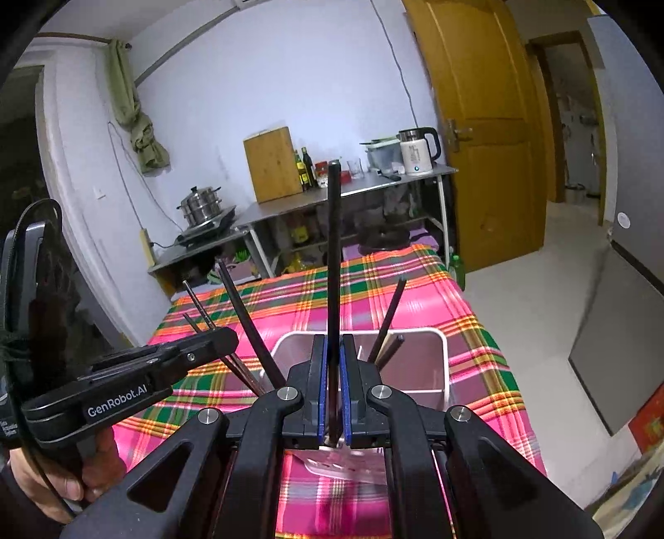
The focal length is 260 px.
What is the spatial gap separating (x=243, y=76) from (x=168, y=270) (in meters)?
1.343

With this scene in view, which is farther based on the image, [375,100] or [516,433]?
[375,100]

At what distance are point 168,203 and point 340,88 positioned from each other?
140.8 centimetres

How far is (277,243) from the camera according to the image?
5.159 ft

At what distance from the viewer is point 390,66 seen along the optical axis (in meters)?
1.165

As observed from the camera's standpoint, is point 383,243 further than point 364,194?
No

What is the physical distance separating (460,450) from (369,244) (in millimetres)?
1403

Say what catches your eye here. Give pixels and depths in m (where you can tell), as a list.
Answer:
- black chopstick [333, 248]
- white caddy [445, 365]: 0.158 m

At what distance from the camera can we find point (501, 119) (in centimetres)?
100.9

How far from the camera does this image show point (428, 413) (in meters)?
0.070

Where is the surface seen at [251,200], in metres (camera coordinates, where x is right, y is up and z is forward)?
(-0.518, 0.524, 1.601)

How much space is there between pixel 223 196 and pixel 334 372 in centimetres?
173.9

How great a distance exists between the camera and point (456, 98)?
0.980 m

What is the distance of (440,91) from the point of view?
97.3cm

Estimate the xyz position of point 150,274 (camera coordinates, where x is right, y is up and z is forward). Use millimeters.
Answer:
(-1088, 24, 1283)

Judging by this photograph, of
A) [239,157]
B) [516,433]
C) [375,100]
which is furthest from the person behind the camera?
[239,157]

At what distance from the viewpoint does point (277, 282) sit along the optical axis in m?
0.617

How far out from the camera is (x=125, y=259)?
3.612 feet
